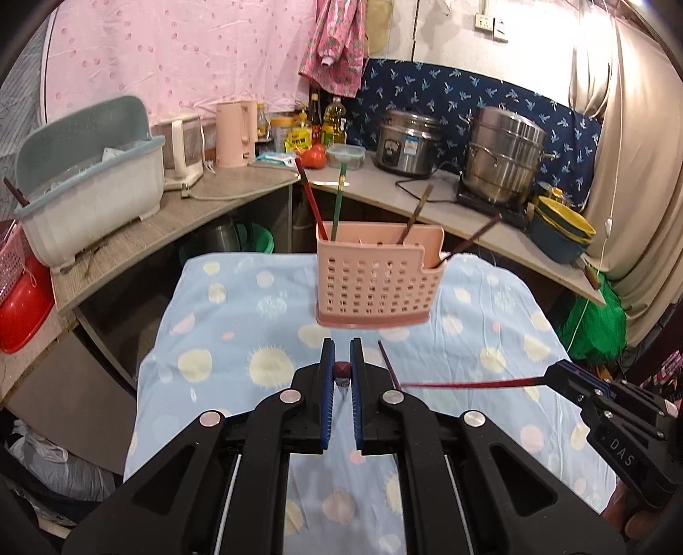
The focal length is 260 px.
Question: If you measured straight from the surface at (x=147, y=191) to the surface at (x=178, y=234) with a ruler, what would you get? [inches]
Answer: 5.7 in

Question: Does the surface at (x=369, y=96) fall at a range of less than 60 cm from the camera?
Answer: no

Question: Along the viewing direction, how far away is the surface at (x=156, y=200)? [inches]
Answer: 19.7 in

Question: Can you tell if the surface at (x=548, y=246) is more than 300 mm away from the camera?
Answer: yes

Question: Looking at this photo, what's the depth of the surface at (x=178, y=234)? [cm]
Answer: 47.3 cm

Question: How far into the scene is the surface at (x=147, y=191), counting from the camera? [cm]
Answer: 45.1 cm

